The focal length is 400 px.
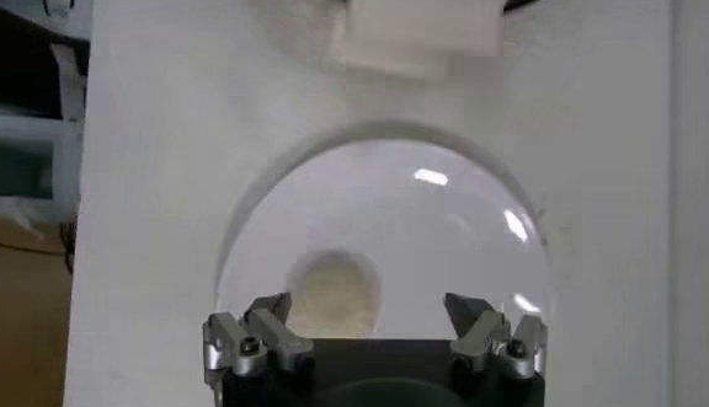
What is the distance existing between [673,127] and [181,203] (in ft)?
1.693

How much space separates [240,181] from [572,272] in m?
0.346

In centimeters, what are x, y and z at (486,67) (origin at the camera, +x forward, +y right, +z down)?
(41.1, 13.5, -13.9)

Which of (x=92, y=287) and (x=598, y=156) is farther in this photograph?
(x=598, y=156)

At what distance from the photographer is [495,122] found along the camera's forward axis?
0.410 m

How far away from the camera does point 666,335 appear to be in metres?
0.426

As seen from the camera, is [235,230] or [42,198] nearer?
[235,230]

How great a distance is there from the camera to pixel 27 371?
83.2 centimetres

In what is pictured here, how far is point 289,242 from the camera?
36.9cm

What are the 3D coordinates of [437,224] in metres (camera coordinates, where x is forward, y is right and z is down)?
(0.392, 0.080, 0.020)

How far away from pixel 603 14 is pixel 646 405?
41.6 cm

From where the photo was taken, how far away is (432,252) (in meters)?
0.392

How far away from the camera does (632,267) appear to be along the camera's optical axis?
424mm

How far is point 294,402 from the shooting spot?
5.00 inches

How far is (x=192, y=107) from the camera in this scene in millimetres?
375

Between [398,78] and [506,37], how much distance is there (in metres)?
0.124

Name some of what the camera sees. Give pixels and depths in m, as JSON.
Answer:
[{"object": "plate", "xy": [444, 224], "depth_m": 0.393}]

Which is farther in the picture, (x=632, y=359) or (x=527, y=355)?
(x=632, y=359)
